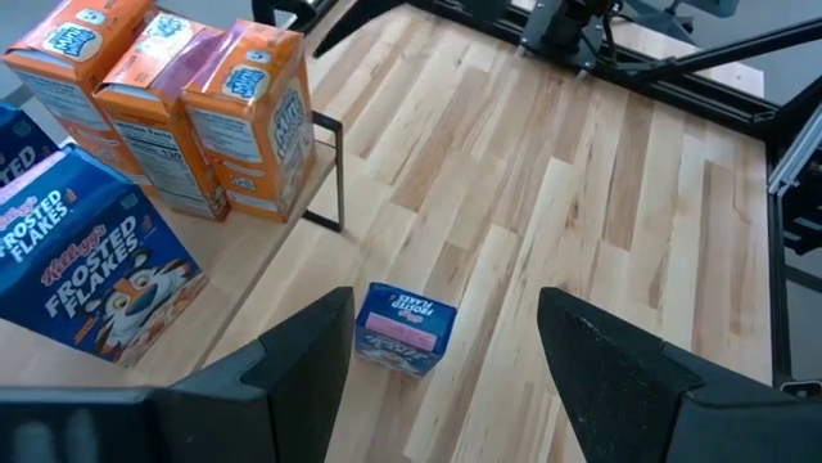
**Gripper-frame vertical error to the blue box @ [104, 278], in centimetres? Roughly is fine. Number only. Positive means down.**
+3

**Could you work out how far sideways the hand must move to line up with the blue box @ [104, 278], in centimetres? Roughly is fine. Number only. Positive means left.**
+16

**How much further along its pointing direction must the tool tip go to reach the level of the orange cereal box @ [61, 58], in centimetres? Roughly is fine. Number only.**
13

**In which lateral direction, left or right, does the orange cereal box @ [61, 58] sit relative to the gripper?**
left

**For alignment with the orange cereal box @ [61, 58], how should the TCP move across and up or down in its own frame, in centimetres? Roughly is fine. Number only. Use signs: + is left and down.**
+19, -7

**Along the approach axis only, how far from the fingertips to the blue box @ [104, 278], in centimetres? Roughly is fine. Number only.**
9

